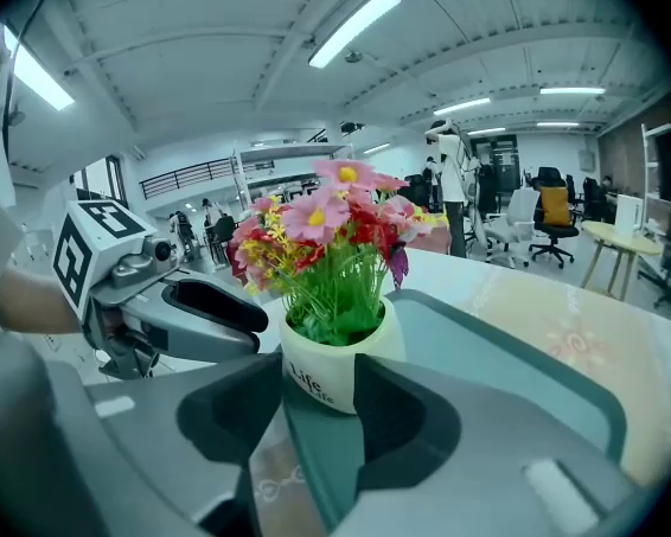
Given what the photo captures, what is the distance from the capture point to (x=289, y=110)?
263.3cm

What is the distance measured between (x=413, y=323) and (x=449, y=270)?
0.198 m

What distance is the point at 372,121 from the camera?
11.934 ft

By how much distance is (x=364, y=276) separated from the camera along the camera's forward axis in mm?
124

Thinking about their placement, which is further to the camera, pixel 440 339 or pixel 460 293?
pixel 460 293

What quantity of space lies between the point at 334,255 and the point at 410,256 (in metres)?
0.417

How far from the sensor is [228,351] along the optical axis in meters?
0.092

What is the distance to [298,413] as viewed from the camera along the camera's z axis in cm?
14.4

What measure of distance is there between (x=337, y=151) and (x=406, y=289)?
367.0 cm

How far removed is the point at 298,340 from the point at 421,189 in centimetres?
363.5

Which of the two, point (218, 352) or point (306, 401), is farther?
point (306, 401)

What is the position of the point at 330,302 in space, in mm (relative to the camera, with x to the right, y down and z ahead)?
(-4, 25, 128)

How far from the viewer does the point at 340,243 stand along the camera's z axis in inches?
4.30

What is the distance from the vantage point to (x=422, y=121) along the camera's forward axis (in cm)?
380.7

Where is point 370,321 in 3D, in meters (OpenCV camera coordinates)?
(0.027, 0.041, 0.136)

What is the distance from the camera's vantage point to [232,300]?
15.9cm

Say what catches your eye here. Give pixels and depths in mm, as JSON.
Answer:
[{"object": "white pot", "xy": [336, 358], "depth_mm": 122}]
